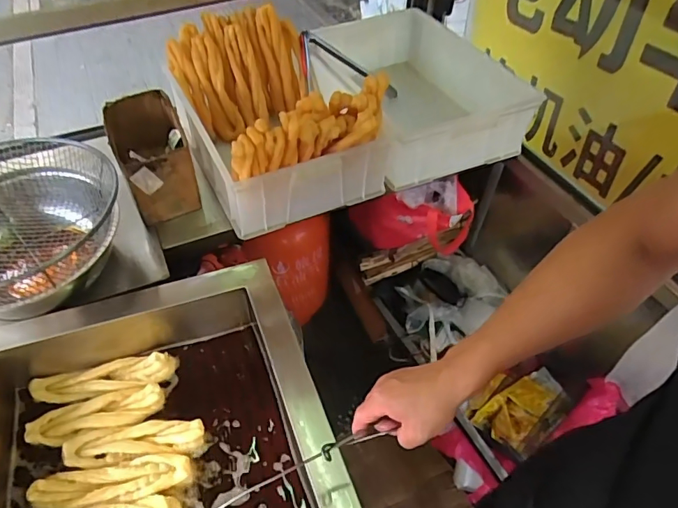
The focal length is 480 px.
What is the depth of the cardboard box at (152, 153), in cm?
103.7
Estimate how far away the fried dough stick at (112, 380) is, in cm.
87.1
